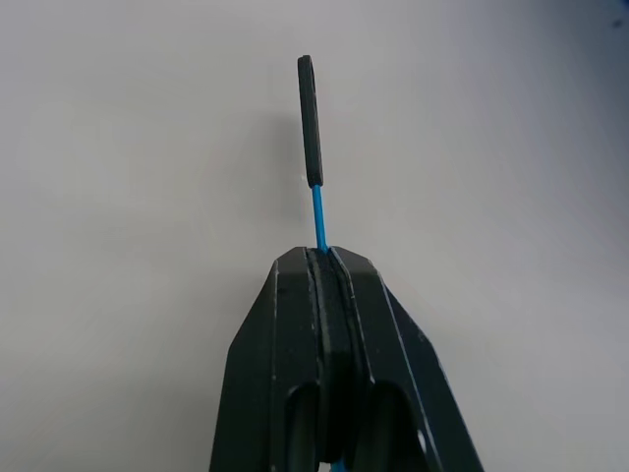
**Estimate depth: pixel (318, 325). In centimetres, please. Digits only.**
6

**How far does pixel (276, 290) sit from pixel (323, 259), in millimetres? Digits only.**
17

